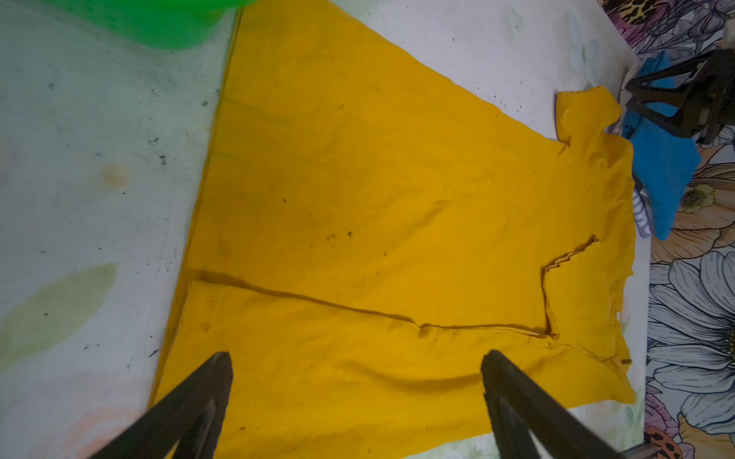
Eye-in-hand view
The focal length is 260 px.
Query: If I wanted my jaws lined up with the yellow cloth at (389,211), how far would I slide sideways?
Result: 2.9cm right
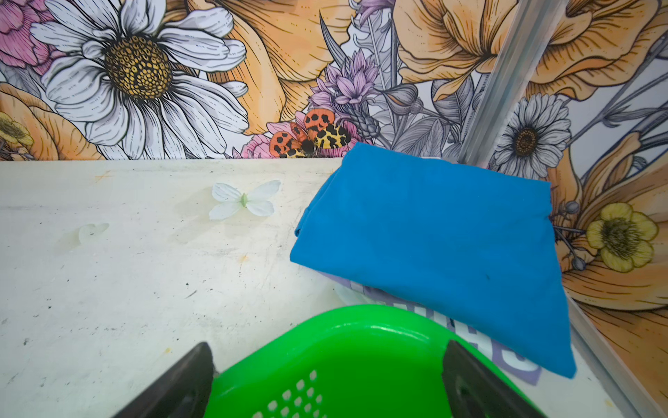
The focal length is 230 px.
Query: If I wanted my jaws lined up with the cloth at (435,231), how far would I slide sideways?
Result: 11.2cm right
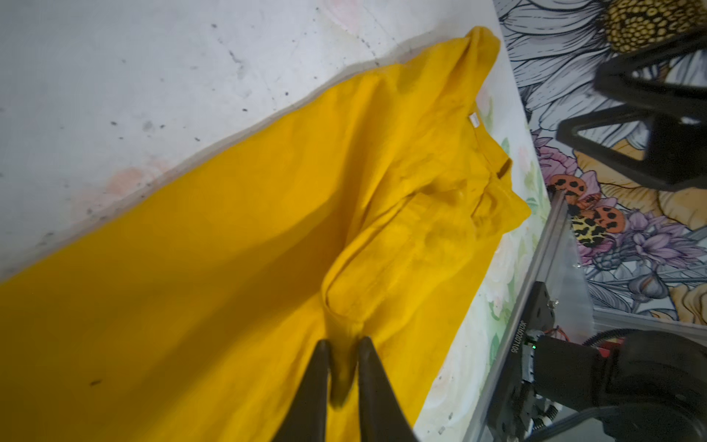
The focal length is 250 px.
Query: If I wanted my jaws lined up with the yellow cloth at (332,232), how far would I slide sideways?
Result: 0.6cm left
